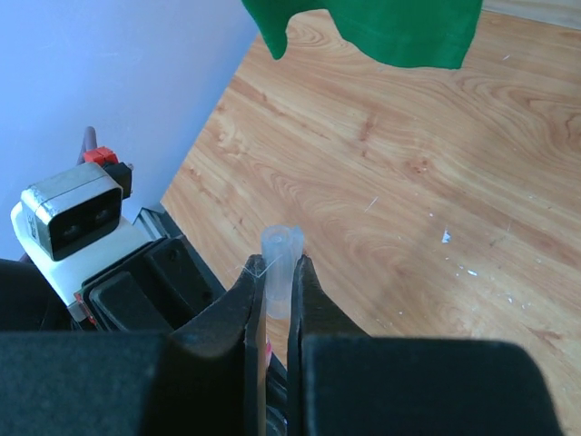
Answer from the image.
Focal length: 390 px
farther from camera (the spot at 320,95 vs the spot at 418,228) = spot at 320,95
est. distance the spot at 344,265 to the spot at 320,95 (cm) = 24.0
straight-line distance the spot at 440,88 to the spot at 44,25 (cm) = 52.4
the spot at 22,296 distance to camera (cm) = 24.6
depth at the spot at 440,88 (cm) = 41.9
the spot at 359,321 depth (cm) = 40.8
